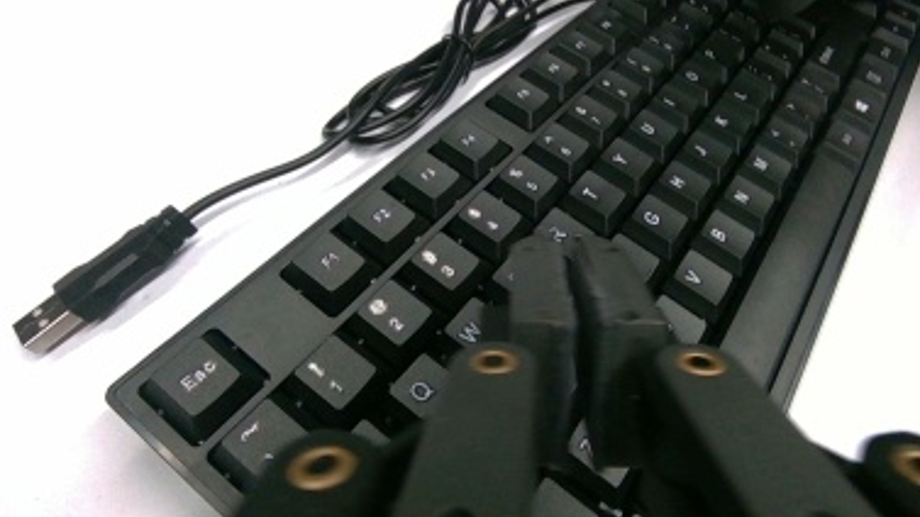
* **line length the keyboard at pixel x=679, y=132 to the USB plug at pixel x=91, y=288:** 0.178 m.
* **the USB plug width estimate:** 0.012 m.
